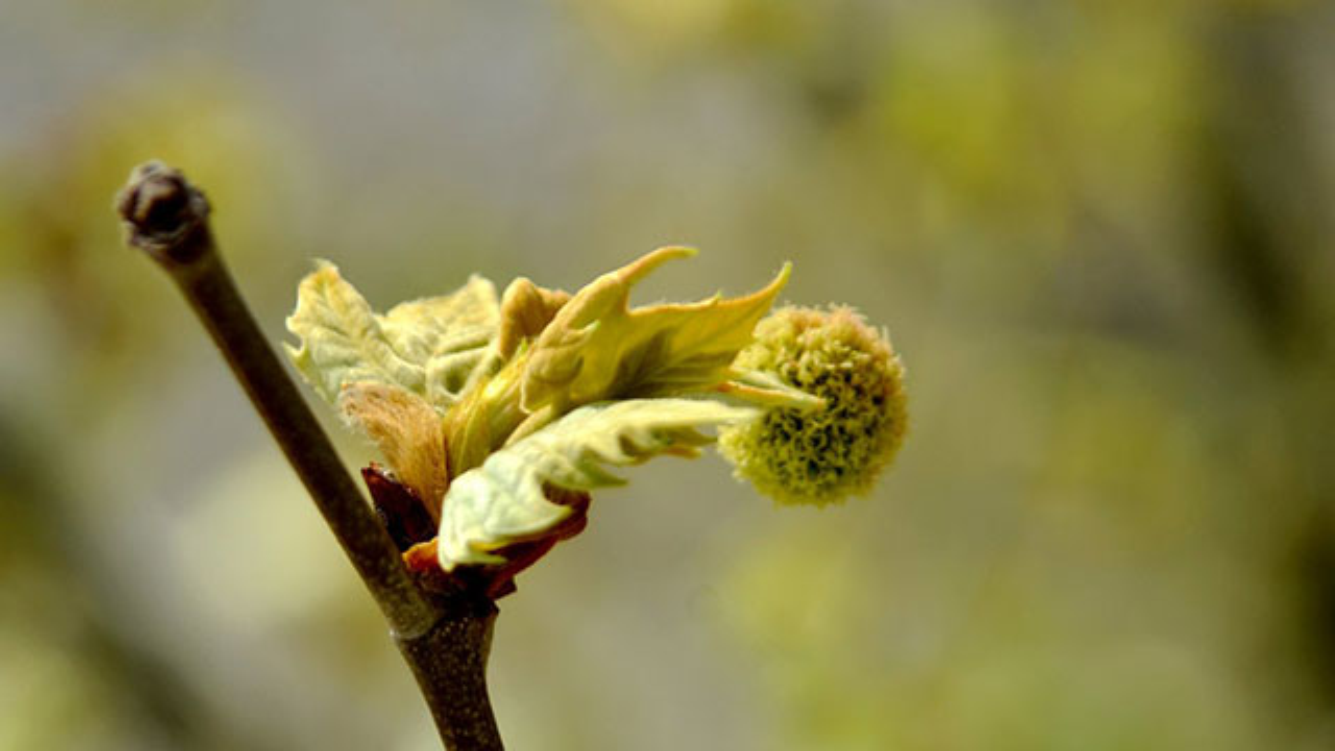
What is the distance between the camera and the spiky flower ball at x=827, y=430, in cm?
11.5 cm

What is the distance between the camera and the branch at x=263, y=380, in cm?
9.4 cm

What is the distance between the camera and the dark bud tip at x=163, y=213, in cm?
8.9 cm

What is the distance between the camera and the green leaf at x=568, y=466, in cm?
10.0 cm

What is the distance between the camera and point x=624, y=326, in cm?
10.6 cm

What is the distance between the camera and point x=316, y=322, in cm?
12.2 cm

